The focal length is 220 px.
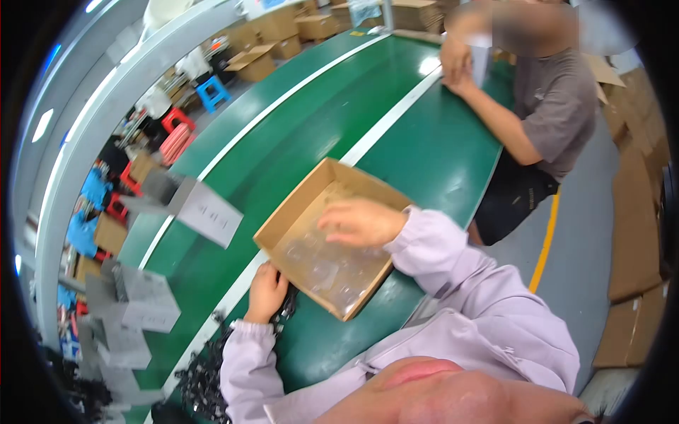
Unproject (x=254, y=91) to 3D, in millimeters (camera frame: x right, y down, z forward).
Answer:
(-490, -660, 938)

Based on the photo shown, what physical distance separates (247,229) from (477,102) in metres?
0.742

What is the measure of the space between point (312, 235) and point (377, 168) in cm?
21.0

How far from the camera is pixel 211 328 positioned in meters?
0.404

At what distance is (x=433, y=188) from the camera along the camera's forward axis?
453 mm

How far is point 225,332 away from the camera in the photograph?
38.9 centimetres

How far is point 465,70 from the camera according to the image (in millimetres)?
470

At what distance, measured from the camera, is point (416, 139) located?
52.2 centimetres

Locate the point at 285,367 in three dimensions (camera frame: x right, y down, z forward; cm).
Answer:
(-12.8, 31.5, 35.8)

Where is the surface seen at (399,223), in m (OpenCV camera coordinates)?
(0.076, 0.011, 0.306)

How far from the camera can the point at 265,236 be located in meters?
0.406

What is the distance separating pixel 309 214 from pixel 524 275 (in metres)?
1.348

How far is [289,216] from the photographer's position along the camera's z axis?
17.54 inches

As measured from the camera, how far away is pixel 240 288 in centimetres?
43.7

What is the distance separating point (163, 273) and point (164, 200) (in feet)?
1.049

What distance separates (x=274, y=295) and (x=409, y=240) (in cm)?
25.7

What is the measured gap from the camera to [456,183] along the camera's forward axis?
45.4cm
